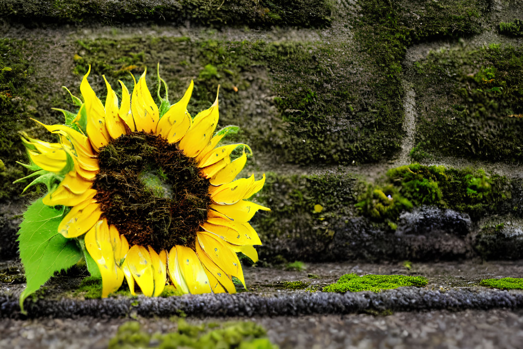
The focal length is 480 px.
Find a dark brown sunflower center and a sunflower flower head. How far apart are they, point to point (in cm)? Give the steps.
Dark brown sunflower center: pixel (151, 191), depth ~ 37.5 cm
Sunflower flower head: pixel (146, 193), depth ~ 37.0 cm
Gap across the image ~ 0.3 cm
Depth gap = 37.5 - 37.0 = 0.5 cm
Straight-line distance = sqrt(gap across the image**2 + depth gap**2) = sqrt(0.3**2 + 0.5**2) = 0.6 cm
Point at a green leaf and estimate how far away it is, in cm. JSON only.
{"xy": [44, 247], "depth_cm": 35.0}
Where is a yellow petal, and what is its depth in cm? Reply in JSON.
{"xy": [94, 115], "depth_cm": 36.4}
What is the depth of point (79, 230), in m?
0.34
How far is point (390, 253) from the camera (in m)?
0.50
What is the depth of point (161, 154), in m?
0.39
